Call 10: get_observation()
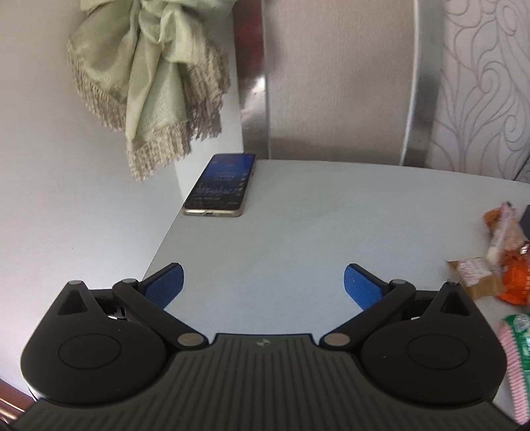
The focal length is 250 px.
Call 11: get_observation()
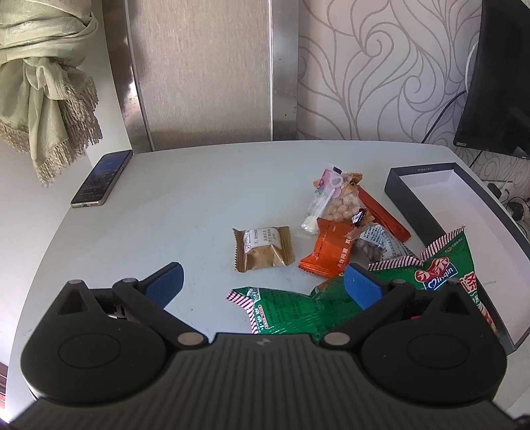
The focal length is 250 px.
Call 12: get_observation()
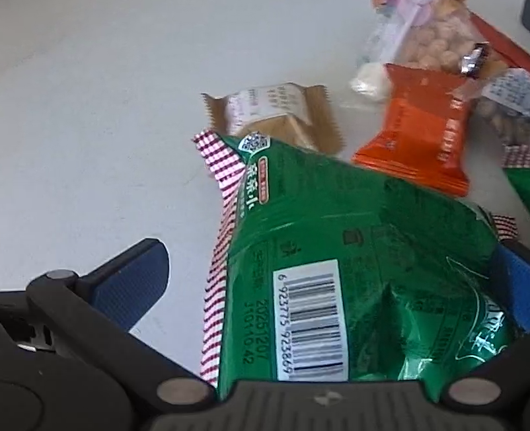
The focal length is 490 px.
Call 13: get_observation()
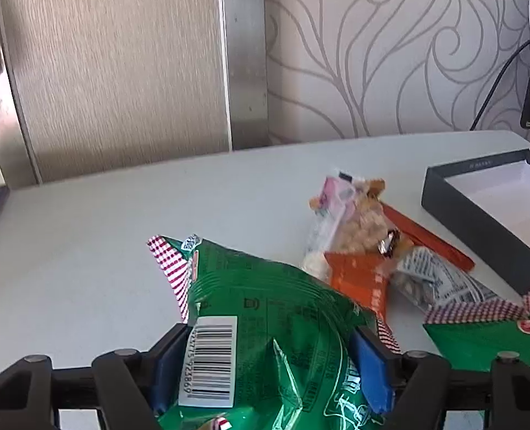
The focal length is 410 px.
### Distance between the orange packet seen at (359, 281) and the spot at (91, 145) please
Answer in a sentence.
The distance of the orange packet seen at (359, 281) from the spot at (91, 145) is about 16.6 in.

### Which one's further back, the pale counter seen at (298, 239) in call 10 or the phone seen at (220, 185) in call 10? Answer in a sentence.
Between the pale counter seen at (298, 239) in call 10 and the phone seen at (220, 185) in call 10, the more distant from the lens is the phone.

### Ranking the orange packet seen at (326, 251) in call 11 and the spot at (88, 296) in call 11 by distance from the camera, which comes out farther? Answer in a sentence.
Comparing the spot at (88, 296) in call 11 and the orange packet seen at (326, 251) in call 11, the more distant object is the orange packet seen at (326, 251) in call 11.

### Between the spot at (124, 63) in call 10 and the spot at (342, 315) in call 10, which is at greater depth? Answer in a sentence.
Comparing the spot at (342, 315) in call 10 and the spot at (124, 63) in call 10, the more distant object is the spot at (124, 63) in call 10.

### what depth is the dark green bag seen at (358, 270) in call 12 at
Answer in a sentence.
As far as I can tell, the dark green bag seen at (358, 270) in call 12 is 4.9 in from the camera.

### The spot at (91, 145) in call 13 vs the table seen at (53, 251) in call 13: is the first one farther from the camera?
Yes.

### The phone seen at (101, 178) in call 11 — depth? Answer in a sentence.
The distance from the camera to the phone seen at (101, 178) in call 11 comes out to 15.1 in.

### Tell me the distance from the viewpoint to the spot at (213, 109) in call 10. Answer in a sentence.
The spot at (213, 109) in call 10 is at a depth of 12.9 in.

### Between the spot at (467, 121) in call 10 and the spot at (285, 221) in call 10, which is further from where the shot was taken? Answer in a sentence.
Of the spot at (285, 221) in call 10 and the spot at (467, 121) in call 10, the one with the larger depth is the spot at (467, 121) in call 10.

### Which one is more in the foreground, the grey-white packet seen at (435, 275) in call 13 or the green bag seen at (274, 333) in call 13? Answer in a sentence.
Comparing the grey-white packet seen at (435, 275) in call 13 with the green bag seen at (274, 333) in call 13, the nearer to the camera is the green bag.

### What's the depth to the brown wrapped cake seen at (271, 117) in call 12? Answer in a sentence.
The camera sees the brown wrapped cake seen at (271, 117) in call 12 at a depth of 8.5 in.

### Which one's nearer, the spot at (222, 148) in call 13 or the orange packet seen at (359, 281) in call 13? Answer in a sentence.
Weighing the spot at (222, 148) in call 13 against the orange packet seen at (359, 281) in call 13 for camera distance, the nearer is the orange packet seen at (359, 281) in call 13.

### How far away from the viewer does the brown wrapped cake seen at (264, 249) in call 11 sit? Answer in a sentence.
Measured from the camera, the brown wrapped cake seen at (264, 249) in call 11 is 9.6 in away.

